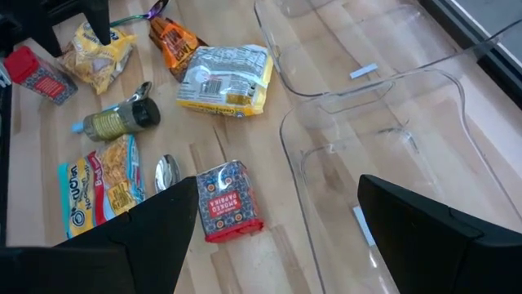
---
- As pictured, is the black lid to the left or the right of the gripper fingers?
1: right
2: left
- 2: left
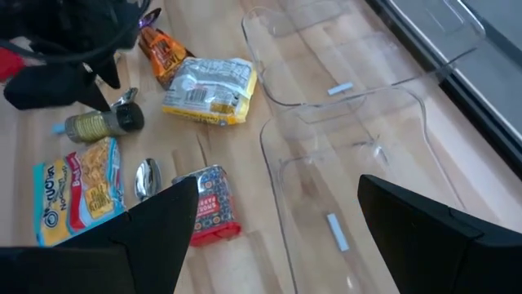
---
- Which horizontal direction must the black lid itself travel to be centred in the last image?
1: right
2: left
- 1: right
